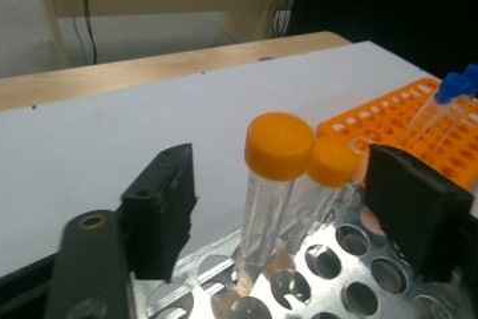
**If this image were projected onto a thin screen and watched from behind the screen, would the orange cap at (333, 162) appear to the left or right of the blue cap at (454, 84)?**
right

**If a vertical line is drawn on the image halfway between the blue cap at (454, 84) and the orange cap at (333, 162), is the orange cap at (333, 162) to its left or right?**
left

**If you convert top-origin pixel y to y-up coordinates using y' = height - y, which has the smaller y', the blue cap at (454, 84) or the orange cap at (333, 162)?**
the orange cap

